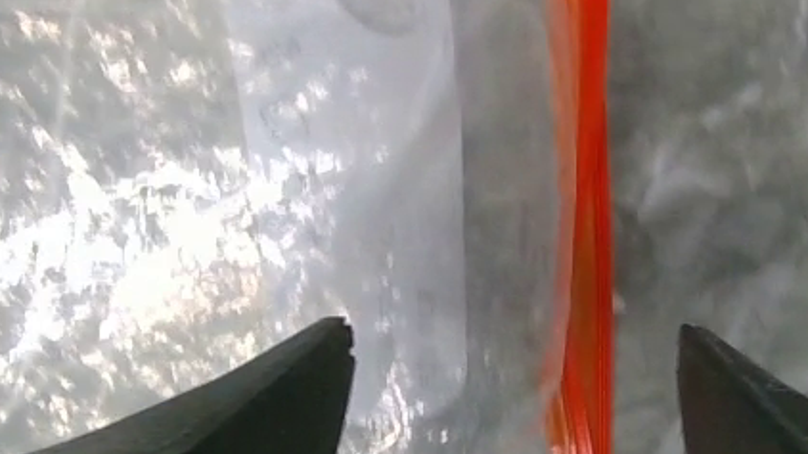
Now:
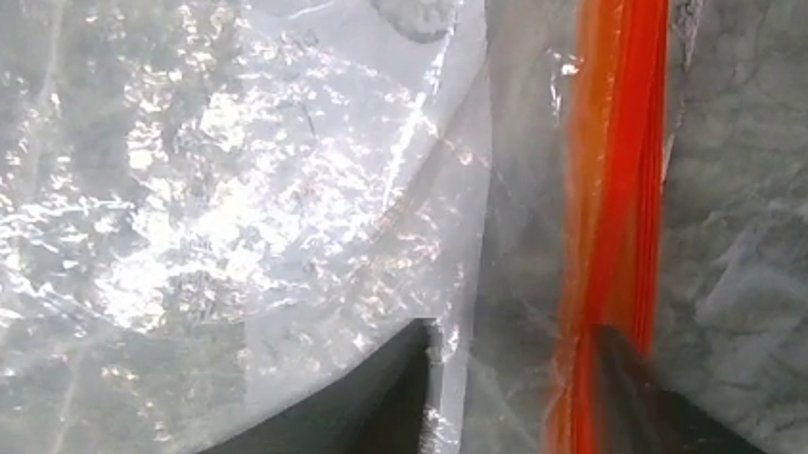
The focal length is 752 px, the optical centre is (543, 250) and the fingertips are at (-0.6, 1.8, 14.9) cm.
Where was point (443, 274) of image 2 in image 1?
[434, 231]
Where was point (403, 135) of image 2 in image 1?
[386, 120]
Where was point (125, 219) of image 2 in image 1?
[146, 221]
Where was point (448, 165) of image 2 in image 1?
[426, 138]
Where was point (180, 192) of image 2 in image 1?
[193, 191]
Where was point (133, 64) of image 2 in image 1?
[135, 88]
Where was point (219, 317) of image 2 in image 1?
[241, 297]
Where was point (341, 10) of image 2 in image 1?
[318, 18]
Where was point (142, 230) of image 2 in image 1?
[162, 229]
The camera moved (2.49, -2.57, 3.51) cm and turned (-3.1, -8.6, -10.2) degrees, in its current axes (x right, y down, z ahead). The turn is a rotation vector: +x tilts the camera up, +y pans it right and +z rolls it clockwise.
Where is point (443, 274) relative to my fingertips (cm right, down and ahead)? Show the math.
Match in image 1: (434, 231)
Lens distortion: small
Corrected for the turn = (434, 231) rotated by (3.1, 8.6, 10.2) degrees = (556, 182)
Parallax in x = 556 - 443 = 113 px
Pixels from centre = 556 - 543 = 13 px
Depth = (focal length * move right - pixels from centre * move ahead) / parallax = (752 * 2.49 - 13 * 3.51) / 113 = (1872.48 - 45.63) / 113 = 1826.85 / 113 = 16.2 cm
Right of the camera = (x - centre x) * depth / focal length = (443 - 543) * 16.2 / 752 = -2.2 cm
Down from the camera = (y - centre y) * depth / focal length = (274 - 250) * 16.2 / 752 = 0.5 cm
From the fingertips = (right, down, depth) - fingertips = (-2.2, 0.5, 16.2) - (-0.6, 1.8, 14.9) = (-1.6, -1.3, 1.3) cm
If I closed now, would that point be between the fingertips? no
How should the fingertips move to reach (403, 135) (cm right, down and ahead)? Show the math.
Match in image 1: (386, 120)
Lens distortion: small
Corrected for the turn = (386, 120) rotated by (3.1, 8.6, 10.2) degrees = (528, 65)
Parallax in x = 528 - 403 = 125 px
Pixels from centre = 528 - 543 = -15 px
Depth = (focal length * move right - pixels from centre * move ahead) / parallax = (752 * 2.49 - (-15) * 3.51) / 125 = (1872.48 - (-52.65)) / 125 = 1925.13 / 125 = 15.4 cm
Right of the camera = (x - centre x) * depth / focal length = (403 - 543) * 15.4 / 752 = -2.9 cm
Down from the camera = (y - centre y) * depth / focal length = (135 - 250) * 15.4 / 752 = -2.4 cm
From the fingertips = (right, down, depth) - fingertips = (-2.9, -2.4, 15.4) - (-0.6, 1.8, 14.9) = (-2.3, -4.2, 0.5) cm
If I closed now, would that point be between the fingertips? no
